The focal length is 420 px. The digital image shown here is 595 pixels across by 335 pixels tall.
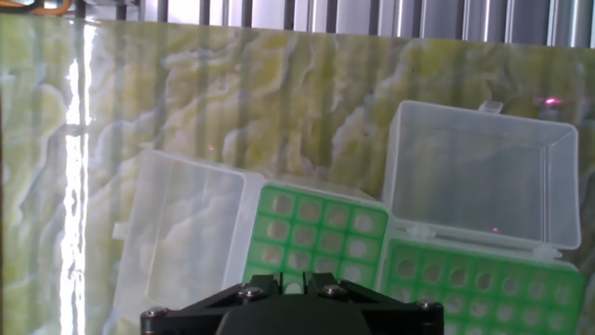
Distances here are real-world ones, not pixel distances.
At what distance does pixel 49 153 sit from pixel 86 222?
7.5 cm

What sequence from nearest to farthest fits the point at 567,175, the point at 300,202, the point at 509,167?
1. the point at 300,202
2. the point at 567,175
3. the point at 509,167

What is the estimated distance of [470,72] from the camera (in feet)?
1.272

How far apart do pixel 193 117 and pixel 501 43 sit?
29.3 centimetres

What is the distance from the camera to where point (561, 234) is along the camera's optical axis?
11.50 inches

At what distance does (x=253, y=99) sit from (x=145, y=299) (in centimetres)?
21.9

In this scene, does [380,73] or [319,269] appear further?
[380,73]

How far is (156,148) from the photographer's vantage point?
0.400 m

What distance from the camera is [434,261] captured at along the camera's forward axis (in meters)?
0.266

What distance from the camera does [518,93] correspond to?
0.388 metres

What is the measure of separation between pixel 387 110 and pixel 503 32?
0.127m

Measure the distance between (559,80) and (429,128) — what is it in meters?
0.125

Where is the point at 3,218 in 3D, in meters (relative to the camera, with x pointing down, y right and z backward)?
(0.053, -0.289, -0.409)

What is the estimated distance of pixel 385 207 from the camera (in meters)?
0.266

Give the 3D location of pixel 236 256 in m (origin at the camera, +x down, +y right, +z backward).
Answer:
(0.086, -0.060, -0.392)

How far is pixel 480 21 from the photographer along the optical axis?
389 millimetres

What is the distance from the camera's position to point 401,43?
0.388 metres

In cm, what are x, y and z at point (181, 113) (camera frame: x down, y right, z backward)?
(-4.8, -11.2, -39.8)

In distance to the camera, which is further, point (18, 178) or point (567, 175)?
point (18, 178)

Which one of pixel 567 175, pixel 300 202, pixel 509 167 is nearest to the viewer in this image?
pixel 300 202

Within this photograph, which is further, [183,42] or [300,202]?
[183,42]

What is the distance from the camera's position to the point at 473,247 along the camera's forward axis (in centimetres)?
27.1

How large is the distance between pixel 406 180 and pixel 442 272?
138 millimetres
